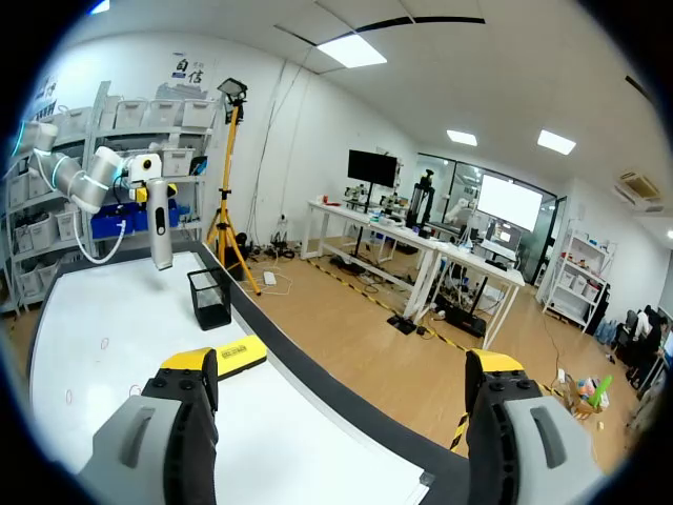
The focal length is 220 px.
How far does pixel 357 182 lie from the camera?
12.783ft

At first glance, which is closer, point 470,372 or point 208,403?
point 208,403

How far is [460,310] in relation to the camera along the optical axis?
211.1 cm

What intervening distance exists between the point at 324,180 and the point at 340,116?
3.709 ft

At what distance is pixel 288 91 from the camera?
225.8cm

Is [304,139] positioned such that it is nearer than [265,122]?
No

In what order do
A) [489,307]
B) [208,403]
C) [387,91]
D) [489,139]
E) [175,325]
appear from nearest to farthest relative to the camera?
[208,403]
[175,325]
[489,307]
[387,91]
[489,139]

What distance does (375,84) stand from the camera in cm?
263.7

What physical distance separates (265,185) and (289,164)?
45.9cm

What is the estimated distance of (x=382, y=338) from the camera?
165.8cm

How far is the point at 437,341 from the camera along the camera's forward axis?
5.554 ft

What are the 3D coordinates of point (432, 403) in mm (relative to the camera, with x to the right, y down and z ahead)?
(565, 908, 1078)

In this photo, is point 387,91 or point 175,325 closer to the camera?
point 175,325

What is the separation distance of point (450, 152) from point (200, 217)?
18.627 ft

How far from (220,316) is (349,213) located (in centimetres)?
206.8

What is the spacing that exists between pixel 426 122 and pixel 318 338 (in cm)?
434.9

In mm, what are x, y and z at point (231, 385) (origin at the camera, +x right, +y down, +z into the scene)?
(-171, 198, 271)

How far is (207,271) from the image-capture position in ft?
1.28

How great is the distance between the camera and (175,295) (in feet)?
1.40

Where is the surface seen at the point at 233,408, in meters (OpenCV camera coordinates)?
(-0.154, 0.215, 0.234)

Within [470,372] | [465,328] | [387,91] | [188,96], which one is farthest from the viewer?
[387,91]

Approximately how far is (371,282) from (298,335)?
1270 millimetres

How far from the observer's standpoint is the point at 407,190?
5468 millimetres
